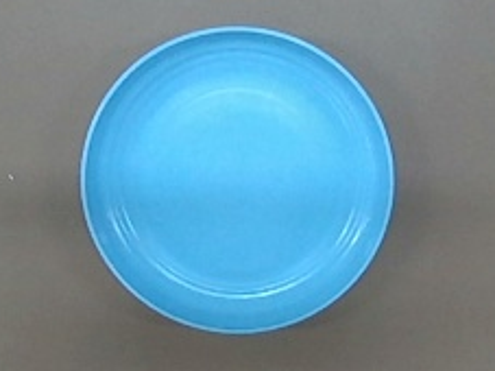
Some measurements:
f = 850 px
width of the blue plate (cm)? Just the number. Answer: 19.7
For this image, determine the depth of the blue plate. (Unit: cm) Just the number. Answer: 55.2
